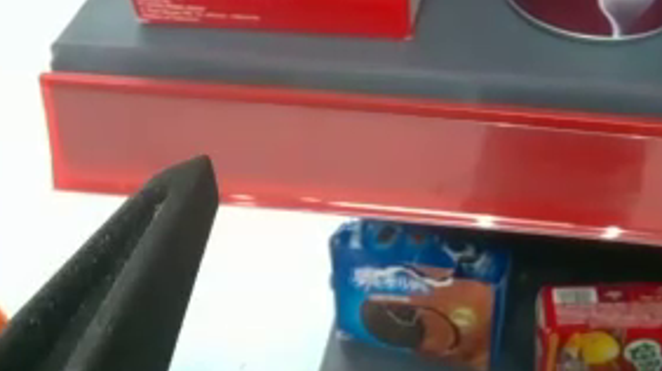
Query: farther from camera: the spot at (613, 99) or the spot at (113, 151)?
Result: the spot at (113, 151)
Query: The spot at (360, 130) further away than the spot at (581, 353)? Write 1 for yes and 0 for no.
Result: 0
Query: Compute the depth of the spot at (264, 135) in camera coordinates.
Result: 24.4 cm
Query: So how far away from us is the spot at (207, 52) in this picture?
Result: 25.3 cm
